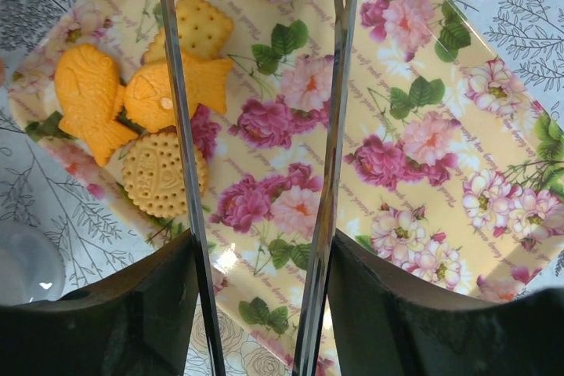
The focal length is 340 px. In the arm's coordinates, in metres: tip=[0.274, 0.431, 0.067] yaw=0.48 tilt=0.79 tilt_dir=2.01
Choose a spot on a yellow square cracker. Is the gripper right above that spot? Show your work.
Yellow square cracker: at (204, 23)
Spot straight below the gripper: (259, 214)
Error right in the picture ≈ -0.030 m
Error up in the picture ≈ 0.106 m
Picture right, in the arm's axes = (cos(yaw), sin(yaw)) = (cos(0.48), sin(0.48)) = (0.887, 0.462)
Picture up, in the arm's axes = (-sin(yaw), cos(yaw)) = (-0.462, 0.887)
Move = error right × picture right + error up × picture up = -0.030 × (0.887, 0.462) + 0.106 × (-0.462, 0.887) = (-0.076, 0.080) m
Target = tip + move = (0.274, 0.431) + (-0.076, 0.080) = (0.198, 0.511) m
Length of the move = √((-0.076)² + 0.080²) = 0.110 m
Lined up (within 0.02 m)? 0.110 ≥ 0.02, so no
